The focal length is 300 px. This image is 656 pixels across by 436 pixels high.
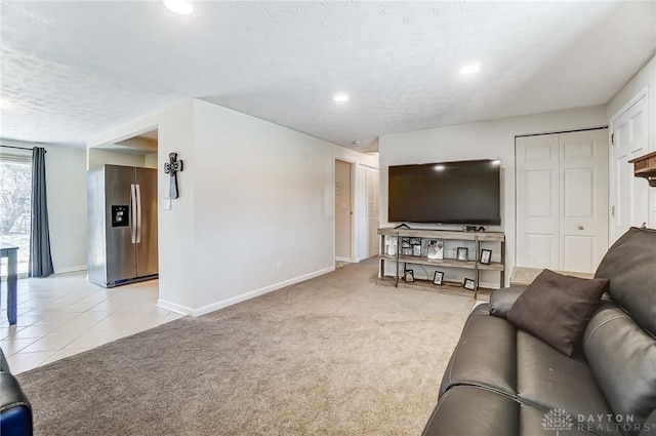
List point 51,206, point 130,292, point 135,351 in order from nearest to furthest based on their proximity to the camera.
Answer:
point 135,351 < point 130,292 < point 51,206

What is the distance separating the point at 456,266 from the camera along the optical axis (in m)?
4.01

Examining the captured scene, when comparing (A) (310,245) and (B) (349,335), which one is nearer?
(B) (349,335)

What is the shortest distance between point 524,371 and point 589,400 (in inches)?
8.4

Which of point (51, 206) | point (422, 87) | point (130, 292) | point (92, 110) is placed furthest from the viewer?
point (51, 206)

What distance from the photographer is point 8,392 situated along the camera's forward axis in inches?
40.7

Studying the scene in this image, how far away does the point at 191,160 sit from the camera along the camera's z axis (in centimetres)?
325

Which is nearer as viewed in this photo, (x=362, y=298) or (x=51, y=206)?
(x=362, y=298)

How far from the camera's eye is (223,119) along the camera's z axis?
3.53 metres

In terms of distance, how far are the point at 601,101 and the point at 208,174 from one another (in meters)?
4.47

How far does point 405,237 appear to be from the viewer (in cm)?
460

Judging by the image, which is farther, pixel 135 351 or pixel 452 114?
pixel 452 114

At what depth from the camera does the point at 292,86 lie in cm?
291

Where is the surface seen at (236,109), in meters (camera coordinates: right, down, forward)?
(-1.09, -1.30, 3.60)

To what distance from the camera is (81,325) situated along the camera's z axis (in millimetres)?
3100

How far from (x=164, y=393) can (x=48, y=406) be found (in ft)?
2.08

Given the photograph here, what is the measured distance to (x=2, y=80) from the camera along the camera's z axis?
8.99 feet

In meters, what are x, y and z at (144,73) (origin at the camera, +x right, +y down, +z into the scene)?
(-1.59, -1.25, 2.62)

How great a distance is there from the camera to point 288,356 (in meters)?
2.38

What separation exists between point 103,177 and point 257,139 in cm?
263

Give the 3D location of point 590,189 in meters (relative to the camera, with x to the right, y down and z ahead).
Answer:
(3.16, -0.34, 3.62)

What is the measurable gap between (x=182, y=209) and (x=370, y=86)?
238 cm

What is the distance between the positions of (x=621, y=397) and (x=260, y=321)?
2.72m
